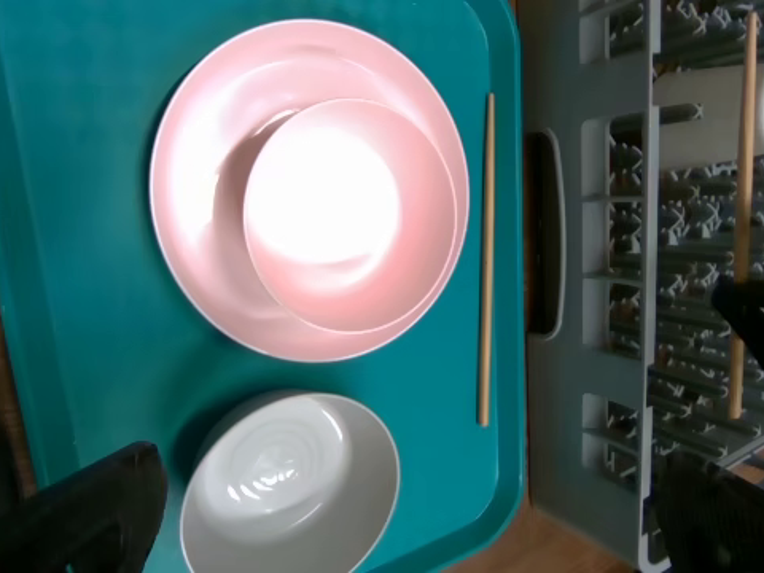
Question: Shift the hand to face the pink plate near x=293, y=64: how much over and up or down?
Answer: That's 0.065 metres left and 0.058 metres up.

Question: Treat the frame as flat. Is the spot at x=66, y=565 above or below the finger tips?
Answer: The spot at x=66, y=565 appears below the finger tips in the frame.

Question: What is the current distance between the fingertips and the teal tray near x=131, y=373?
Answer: Around 0.225 metres, I'd say.

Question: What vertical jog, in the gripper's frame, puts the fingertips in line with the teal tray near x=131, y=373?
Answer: Shift 0.085 metres down.

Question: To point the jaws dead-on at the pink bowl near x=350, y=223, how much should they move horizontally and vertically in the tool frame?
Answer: Shift 0.038 metres left and 0.030 metres down.

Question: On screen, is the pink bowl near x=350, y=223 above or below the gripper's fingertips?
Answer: In the frame, the pink bowl near x=350, y=223 is above the gripper's fingertips.

